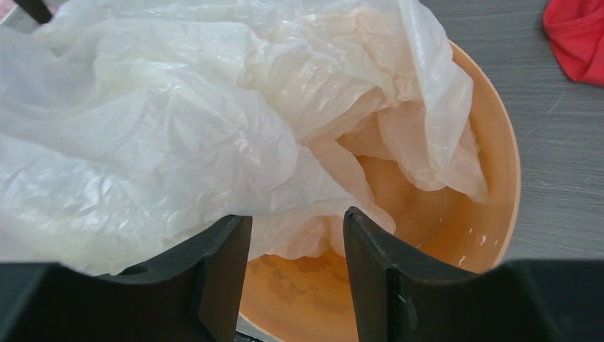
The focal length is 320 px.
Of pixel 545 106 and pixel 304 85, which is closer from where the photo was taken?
pixel 304 85

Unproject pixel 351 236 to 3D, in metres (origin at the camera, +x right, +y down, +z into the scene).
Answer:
(0.019, 0.025, 0.121)

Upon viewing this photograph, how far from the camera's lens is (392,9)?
0.194 metres

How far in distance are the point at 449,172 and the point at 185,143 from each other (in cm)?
16.0

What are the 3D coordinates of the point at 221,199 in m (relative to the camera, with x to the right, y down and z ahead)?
(-0.039, 0.014, 0.154)

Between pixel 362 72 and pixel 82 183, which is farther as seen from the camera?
pixel 362 72

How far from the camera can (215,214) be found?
0.152 metres

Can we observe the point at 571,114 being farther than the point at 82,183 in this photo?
Yes

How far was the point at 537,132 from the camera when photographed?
377 millimetres

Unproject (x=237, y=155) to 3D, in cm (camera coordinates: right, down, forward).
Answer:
(-3.2, -0.8, 15.9)

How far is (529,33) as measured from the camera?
0.392 m

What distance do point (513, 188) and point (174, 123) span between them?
20.6 centimetres

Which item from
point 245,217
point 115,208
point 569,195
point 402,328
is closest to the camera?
point 402,328

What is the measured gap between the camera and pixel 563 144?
36.6 cm

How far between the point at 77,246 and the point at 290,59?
0.495ft

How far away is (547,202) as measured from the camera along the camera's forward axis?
14.36 inches

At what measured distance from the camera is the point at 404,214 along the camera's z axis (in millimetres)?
346

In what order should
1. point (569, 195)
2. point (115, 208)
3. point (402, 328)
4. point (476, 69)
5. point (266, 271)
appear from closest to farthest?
point (402, 328) → point (115, 208) → point (476, 69) → point (266, 271) → point (569, 195)

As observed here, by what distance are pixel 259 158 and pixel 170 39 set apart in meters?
0.099

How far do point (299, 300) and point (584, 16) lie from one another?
1.445 ft

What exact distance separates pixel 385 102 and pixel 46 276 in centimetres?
21.3

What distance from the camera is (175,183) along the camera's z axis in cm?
15.4

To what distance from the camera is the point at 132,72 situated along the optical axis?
18.3 centimetres
